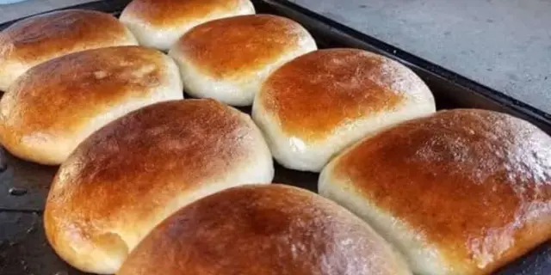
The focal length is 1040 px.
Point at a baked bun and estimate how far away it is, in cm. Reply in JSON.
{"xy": [335, 104], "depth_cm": 61.4}
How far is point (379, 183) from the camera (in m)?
0.543
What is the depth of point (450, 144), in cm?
55.3
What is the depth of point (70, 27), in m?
0.732
